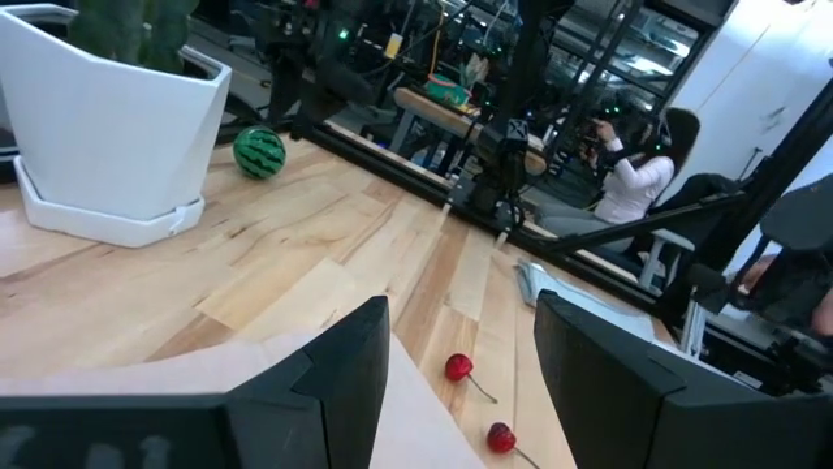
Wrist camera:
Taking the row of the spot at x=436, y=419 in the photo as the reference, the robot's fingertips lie above it.
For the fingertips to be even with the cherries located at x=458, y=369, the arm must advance 20 cm.
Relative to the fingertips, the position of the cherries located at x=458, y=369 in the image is lower.
